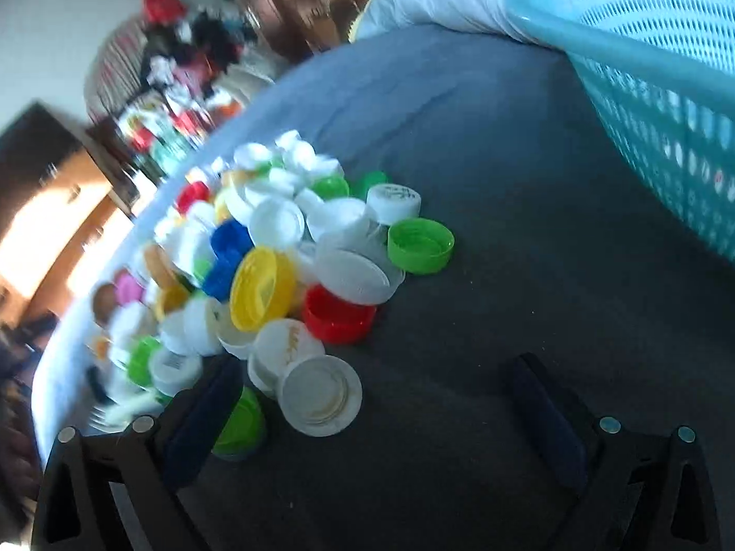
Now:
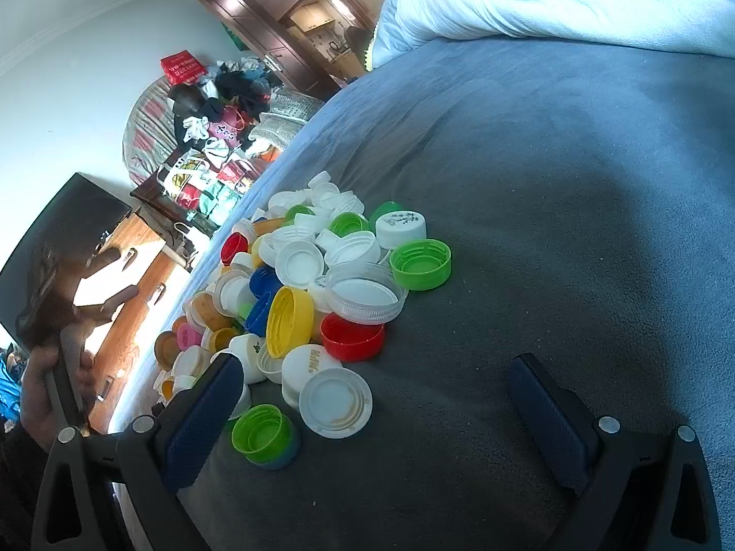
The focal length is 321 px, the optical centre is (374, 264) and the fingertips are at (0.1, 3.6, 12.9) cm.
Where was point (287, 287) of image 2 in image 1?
[259, 249]
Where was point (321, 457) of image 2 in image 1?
[299, 452]
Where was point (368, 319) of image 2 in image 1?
[359, 298]
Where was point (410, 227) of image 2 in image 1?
[406, 203]
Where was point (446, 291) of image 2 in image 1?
[444, 277]
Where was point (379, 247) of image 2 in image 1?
[368, 220]
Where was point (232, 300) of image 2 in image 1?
[186, 256]
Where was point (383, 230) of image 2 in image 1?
[375, 201]
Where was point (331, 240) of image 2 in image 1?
[313, 203]
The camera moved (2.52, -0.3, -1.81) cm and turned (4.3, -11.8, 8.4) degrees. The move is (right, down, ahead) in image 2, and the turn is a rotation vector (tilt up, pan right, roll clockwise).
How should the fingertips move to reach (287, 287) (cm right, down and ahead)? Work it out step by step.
In image 1: (259, 249)
Lens distortion: small
With the camera's turn undone = (259, 249) rotated by (-4.3, 11.8, -8.4) degrees = (330, 285)
Parallax in x = 330 - 287 = 43 px
Pixels from centre = 330 - 374 = -44 px
Depth = (focal length * move right - pixels from centre * move ahead) / parallax = (321 * 2.52 - (-44) * (-1.81)) / 43 = (808.92 - 79.64) / 43 = 729.28 / 43 = 17.0 cm
Right of the camera = (x - centre x) * depth / focal length = (287 - 374) * 17.0 / 321 = -4.6 cm
Down from the camera = (y - centre y) * depth / focal length = (287 - 264) * 17.0 / 321 = 1.2 cm
Offset = (right, down, depth) - fingertips = (-4.6, 1.2, 17.0) - (0.1, 3.6, 12.9) = (-4.7, -2.4, 4.1) cm
Would closing now pinch that exact spot? no
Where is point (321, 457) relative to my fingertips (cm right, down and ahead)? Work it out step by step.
In image 1: (299, 452)
Lens distortion: noticeable, but triangulation still works here
With the camera's turn undone = (299, 452) rotated by (-4.3, 11.8, -8.4) degrees = (395, 487)
Parallax in x = 395 - 321 = 74 px
Pixels from centre = 395 - 374 = 21 px
Depth = (focal length * move right - pixels from centre * move ahead) / parallax = (321 * 2.52 - 21 * (-1.81)) / 74 = (808.92 - (-38.01)) / 74 = 846.93 / 74 = 11.4 cm
Right of the camera ~ -2.2 cm
Down from the camera ~ 8.0 cm
Offset = (right, down, depth) - fingertips = (-2.2, 8.0, 11.4) - (0.1, 3.6, 12.9) = (-2.3, 4.4, -1.5) cm
Would closing now pinch that exact spot? no
